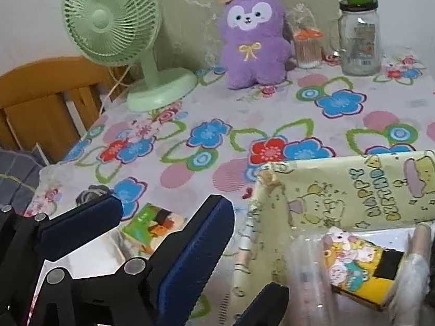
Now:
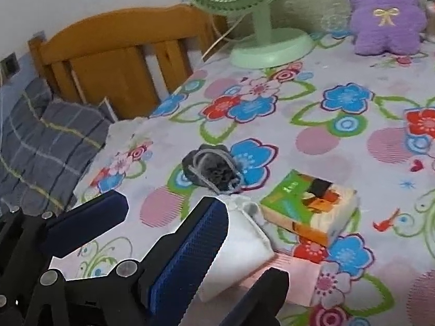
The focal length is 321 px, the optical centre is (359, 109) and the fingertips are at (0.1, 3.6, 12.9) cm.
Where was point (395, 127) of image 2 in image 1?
[239, 159]
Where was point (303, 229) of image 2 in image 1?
[148, 250]
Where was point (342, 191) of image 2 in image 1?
[177, 218]
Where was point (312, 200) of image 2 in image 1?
[154, 227]
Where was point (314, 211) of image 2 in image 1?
[154, 235]
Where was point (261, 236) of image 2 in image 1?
[119, 256]
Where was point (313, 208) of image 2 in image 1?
[153, 234]
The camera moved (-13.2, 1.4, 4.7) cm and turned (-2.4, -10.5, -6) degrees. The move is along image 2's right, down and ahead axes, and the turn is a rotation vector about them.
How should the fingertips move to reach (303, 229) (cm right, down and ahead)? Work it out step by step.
Match in image 1: (148, 250)
Lens distortion: too large to triangulate
Depth by eye ≈ 24.6 cm
Right of the camera ≈ -4.5 cm
Down from the camera ≈ 9.8 cm
From the fingertips = (right, down, depth) - fingertips = (-4.5, 9.8, 24.6) - (0.1, 3.6, 12.9) = (-4.6, 6.2, 11.7) cm
Is that point where the fingertips would close? no
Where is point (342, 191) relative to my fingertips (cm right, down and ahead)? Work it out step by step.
Match in image 1: (177, 218)
Lens distortion: too large to triangulate
Depth by eye ≈ 27.3 cm
Right of the camera = (x - centre x) * depth / focal length = (342 - 359) * 27.3 / 321 = -1.4 cm
Down from the camera = (y - centre y) * depth / focal length = (191 - 109) * 27.3 / 321 = 7.0 cm
From the fingertips = (right, down, depth) - fingertips = (-1.4, 7.0, 27.3) - (0.1, 3.6, 12.9) = (-1.5, 3.4, 14.4) cm
Is that point where the fingertips would close? no
